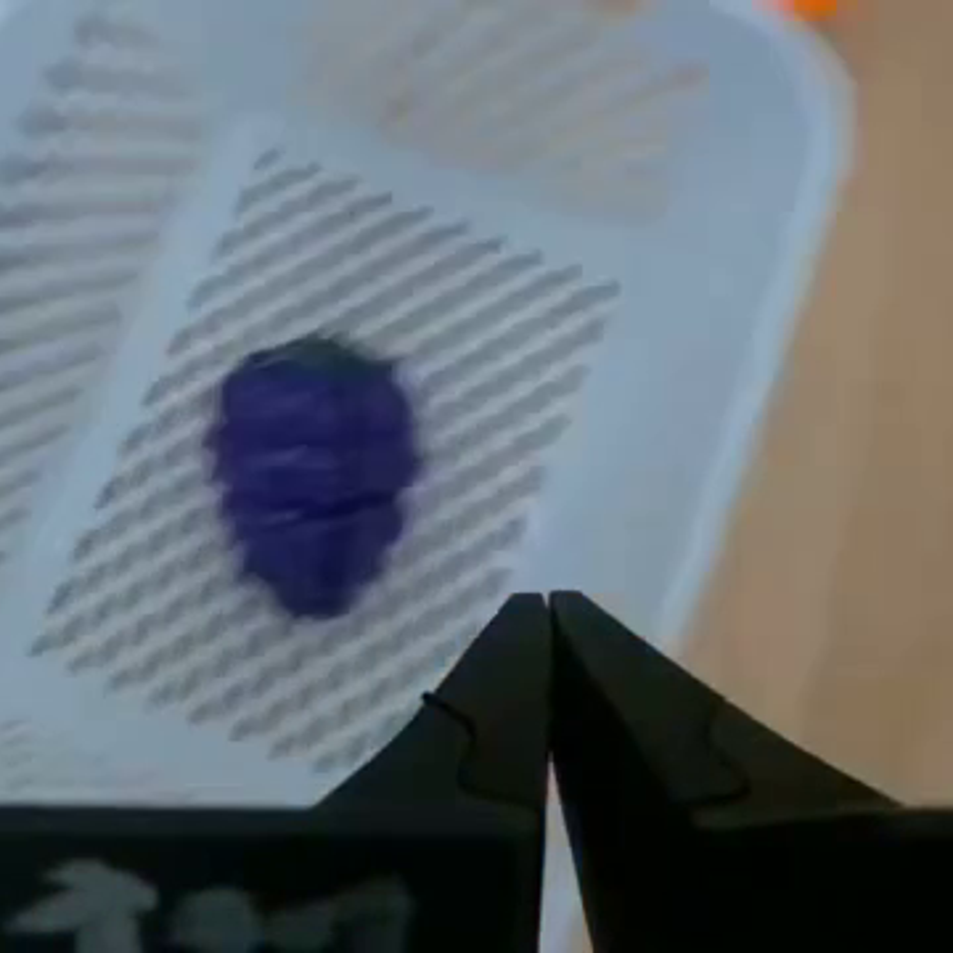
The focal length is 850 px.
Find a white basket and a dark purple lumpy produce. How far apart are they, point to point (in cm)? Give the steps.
White basket: at (499, 183), depth: about 23.2 cm
Dark purple lumpy produce: at (311, 438), depth: about 17.4 cm
Offset in the image plane: about 8.3 cm
Depth offset = 23.2 - 17.4 = 5.8 cm
Straight-line distance = sqrt(offset in the image plane^2 + depth offset^2) = sqrt(8.3^2 + 5.8^2) = 10.1 cm
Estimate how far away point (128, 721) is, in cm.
20.7
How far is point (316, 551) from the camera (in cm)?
17.9
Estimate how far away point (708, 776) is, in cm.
6.0
